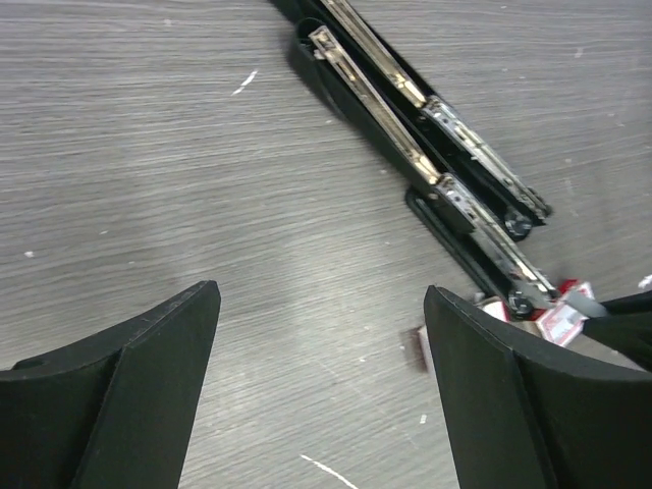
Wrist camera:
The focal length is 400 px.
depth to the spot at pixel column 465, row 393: 10.6 cm.
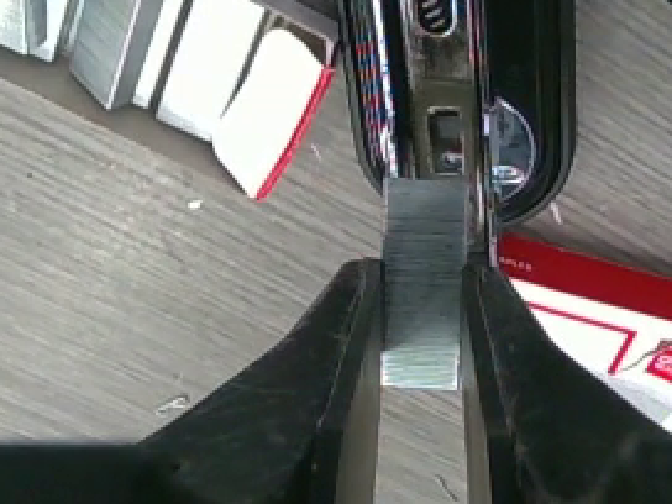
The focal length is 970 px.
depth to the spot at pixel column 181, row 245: 22.4 cm.
